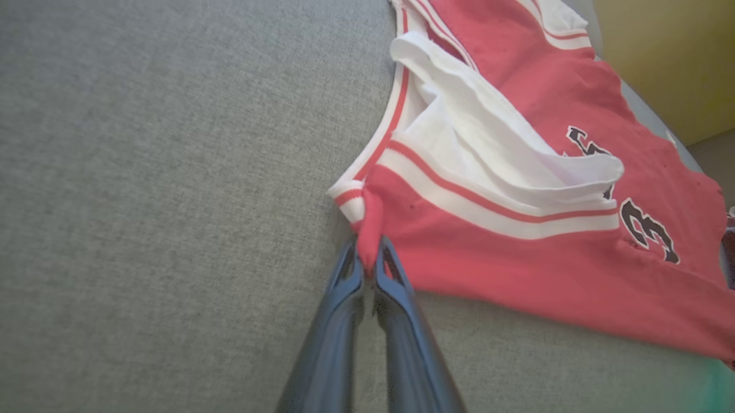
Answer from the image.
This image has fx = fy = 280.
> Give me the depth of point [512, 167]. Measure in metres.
That's 0.145 metres.
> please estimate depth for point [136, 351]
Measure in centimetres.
Approximately 8.4 centimetres.
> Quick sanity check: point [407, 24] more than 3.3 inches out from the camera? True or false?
True.
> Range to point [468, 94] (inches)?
5.7 inches.
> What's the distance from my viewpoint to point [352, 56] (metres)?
That's 0.140 metres.
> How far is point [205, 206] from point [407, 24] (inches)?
They're about 5.8 inches apart.
